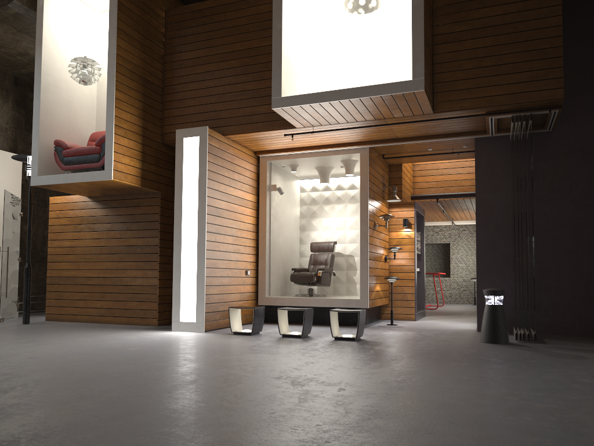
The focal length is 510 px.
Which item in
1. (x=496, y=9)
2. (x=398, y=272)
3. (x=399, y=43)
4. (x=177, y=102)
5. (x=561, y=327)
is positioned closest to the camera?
(x=496, y=9)

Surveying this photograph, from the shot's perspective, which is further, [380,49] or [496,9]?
[380,49]

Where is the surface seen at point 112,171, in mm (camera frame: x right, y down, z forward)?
(-2691, -1134, 7507)

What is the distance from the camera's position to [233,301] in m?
8.46

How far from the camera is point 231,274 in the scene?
8.36 meters

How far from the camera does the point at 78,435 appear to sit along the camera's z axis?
2.62 meters

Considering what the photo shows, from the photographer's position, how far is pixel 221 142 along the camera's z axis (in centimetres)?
813

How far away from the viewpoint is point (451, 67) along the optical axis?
696cm

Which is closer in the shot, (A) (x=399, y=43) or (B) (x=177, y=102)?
(A) (x=399, y=43)

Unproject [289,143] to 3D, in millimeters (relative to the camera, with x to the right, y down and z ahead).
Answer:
(-131, -1767, 8609)

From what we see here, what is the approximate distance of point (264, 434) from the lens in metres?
2.66

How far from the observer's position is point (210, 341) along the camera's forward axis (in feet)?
21.3

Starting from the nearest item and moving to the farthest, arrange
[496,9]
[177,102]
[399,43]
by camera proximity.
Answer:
1. [496,9]
2. [399,43]
3. [177,102]

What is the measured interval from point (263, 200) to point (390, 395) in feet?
20.1

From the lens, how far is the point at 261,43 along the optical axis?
26.4 ft

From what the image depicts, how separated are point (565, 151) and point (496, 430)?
620cm

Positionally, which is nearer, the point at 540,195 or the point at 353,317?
the point at 540,195

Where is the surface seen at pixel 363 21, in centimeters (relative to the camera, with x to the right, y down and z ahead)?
(108, -365, 827)

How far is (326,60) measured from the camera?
27.8 ft

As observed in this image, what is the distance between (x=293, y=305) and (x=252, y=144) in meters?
2.85

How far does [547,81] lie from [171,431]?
622 cm

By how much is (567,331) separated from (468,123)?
11.0ft

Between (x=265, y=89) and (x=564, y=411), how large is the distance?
20.6 ft
